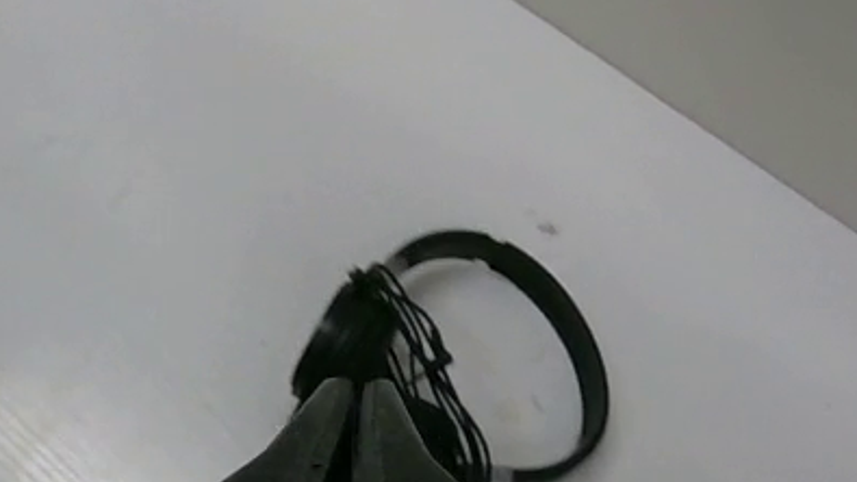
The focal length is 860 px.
distance camera to the headphones near (374,311) (inches) = 16.9
